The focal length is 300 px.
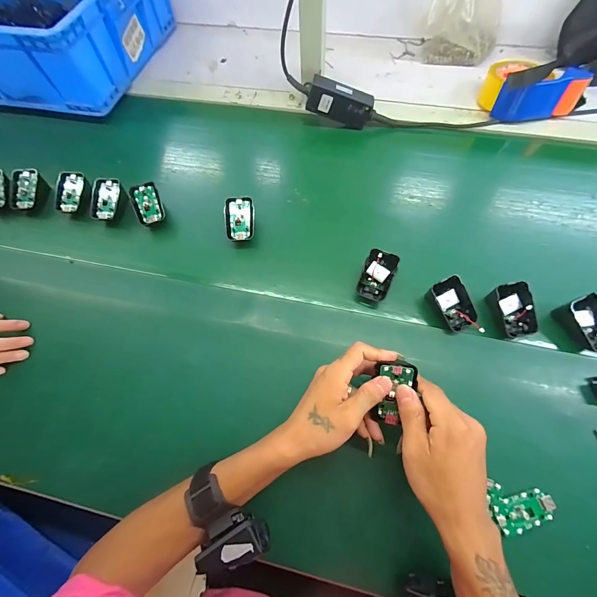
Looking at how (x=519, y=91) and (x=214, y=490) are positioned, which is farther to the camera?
(x=519, y=91)

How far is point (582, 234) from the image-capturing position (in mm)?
462

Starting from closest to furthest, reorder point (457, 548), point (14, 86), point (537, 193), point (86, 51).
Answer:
point (457, 548)
point (537, 193)
point (86, 51)
point (14, 86)

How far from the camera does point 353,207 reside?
2.228ft

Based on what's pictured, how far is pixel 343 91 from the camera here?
52.5 centimetres

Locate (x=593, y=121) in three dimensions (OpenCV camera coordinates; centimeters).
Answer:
(53.6, -32.2, 54.9)

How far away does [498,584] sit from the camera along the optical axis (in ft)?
0.791

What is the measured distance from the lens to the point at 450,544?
25.4cm

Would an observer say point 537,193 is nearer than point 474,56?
Yes

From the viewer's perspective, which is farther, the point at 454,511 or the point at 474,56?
the point at 474,56

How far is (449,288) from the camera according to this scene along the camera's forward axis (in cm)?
40.6

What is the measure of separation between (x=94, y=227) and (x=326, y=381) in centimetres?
46.8

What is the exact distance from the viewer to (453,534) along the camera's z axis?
9.98 inches

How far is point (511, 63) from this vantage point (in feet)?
1.820

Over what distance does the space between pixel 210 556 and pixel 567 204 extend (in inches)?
26.54

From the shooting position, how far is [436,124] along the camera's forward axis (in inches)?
22.49

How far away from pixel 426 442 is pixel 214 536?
8.61 inches

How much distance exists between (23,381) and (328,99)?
0.649 meters

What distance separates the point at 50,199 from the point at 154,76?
38.6 cm

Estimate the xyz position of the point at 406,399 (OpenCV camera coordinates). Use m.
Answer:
(0.107, 0.100, 0.300)

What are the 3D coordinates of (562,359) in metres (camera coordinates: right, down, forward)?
(0.348, 0.080, 0.399)

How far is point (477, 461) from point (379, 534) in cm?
16.4

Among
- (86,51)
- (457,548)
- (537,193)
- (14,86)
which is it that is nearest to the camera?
(457,548)
